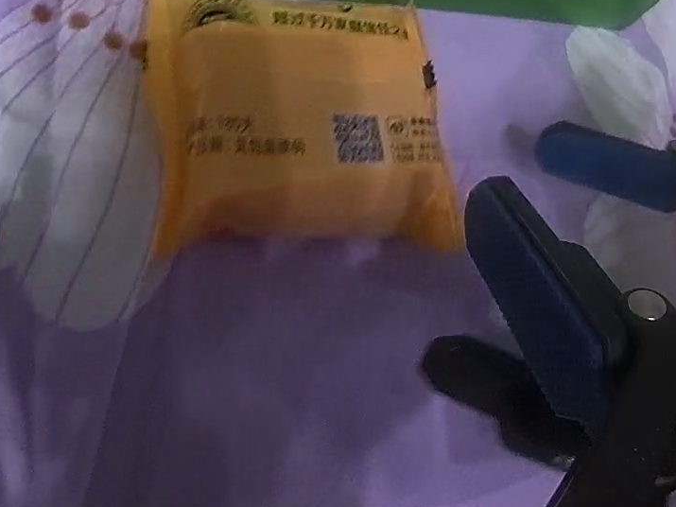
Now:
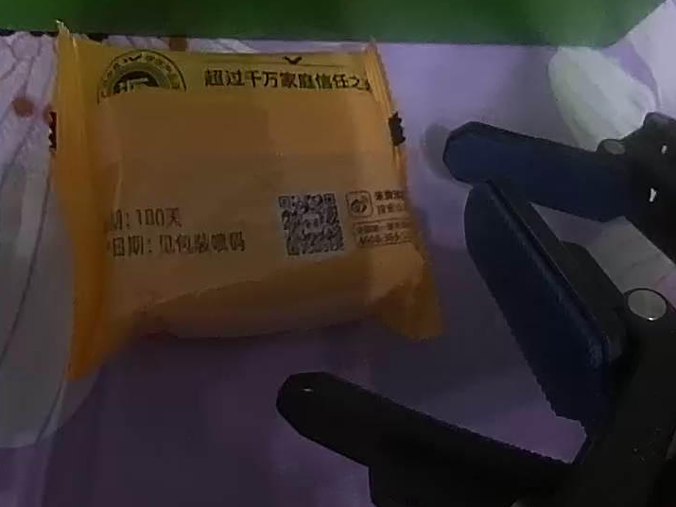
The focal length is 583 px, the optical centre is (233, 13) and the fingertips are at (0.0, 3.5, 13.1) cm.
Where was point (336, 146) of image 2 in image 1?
[379, 78]
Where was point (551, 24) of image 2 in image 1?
[569, 0]
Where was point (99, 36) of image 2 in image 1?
out of view
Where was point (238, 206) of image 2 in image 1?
[299, 119]
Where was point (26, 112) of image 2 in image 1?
[116, 45]
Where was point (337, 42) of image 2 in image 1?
[381, 0]
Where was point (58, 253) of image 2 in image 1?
[144, 155]
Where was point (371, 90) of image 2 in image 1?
[408, 38]
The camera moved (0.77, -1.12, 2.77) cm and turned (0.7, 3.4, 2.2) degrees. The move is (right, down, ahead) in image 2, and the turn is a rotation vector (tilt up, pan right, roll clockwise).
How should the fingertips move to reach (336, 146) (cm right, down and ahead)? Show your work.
Match in image 1: (379, 78)
Lens distortion: small
Corrected for the turn = (379, 78) rotated by (-0.7, -3.4, -2.2) degrees = (345, 79)
Disparity in y = 79 - 146 = -67 px
Pixels from centre = 79 - 13 = 66 px
Depth = (focal length * move down - pixels from centre * move ahead) / disparity = (583 * (-1.12) - 66 * 2.77) / (-67) = (-652.96 - 182.82) / (-67) = -835.78 / (-67) = 12.5 cm
Right of the camera = (x - centre x) * depth / focal length = (336 - 233) * 12.5 / 583 = 2.2 cm
Down from the camera = (y - centre y) * depth / focal length = (146 - 13) * 12.5 / 583 = 2.9 cm
Offset = (right, down, depth) - fingertips = (2.2, 2.9, 12.5) - (0.0, 3.5, 13.1) = (2.2, -0.6, -0.6) cm
Between the fingers? maybe
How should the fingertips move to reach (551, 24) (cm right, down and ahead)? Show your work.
Match in image 1: (569, 0)
Lens distortion: too large to triangulate
Depth by eye: about 19.7 cm
Right of the camera: about 12.0 cm
Down from the camera: about 0.4 cm
Offset = (right, down, depth) - fingertips = (12.0, 0.4, 19.7) - (0.0, 3.5, 13.1) = (12.0, -3.1, 6.6) cm
Between the fingers? no
